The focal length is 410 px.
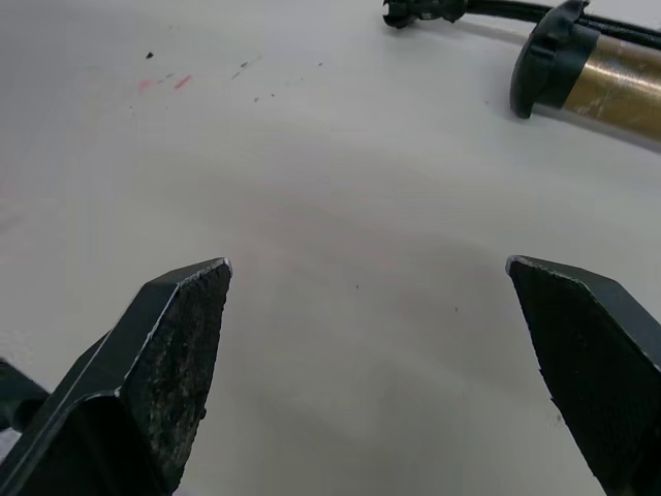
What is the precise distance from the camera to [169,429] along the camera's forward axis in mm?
66

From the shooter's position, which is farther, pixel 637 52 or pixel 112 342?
pixel 637 52

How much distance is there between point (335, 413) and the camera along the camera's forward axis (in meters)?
0.116

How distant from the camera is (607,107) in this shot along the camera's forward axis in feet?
0.543

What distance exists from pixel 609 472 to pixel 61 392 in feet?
0.279

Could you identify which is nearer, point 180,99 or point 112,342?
point 112,342

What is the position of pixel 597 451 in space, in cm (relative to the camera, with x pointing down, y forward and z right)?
(3.5, 6.8, 4.6)

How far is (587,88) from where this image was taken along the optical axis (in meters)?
0.164

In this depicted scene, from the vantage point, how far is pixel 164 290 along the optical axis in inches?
2.82

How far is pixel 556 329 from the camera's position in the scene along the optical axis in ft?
0.266

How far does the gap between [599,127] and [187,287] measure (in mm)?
195

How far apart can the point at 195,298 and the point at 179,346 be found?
0.011 meters

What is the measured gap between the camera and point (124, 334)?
0.063 m

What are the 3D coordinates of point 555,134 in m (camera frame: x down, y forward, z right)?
(-0.050, 0.182, 0.102)

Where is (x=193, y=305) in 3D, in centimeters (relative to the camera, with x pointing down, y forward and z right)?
(1.1, 7.8, -2.6)

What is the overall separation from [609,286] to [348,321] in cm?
8.0

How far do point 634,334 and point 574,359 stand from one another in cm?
1.5

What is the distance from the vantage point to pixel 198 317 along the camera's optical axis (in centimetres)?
8.0

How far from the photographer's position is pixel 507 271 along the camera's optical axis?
105 mm

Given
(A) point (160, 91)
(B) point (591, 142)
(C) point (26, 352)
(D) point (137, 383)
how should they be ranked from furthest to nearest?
(A) point (160, 91) > (B) point (591, 142) > (C) point (26, 352) > (D) point (137, 383)

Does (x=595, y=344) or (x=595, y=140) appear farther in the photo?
(x=595, y=140)

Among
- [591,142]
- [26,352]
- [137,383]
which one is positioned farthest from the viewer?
[591,142]
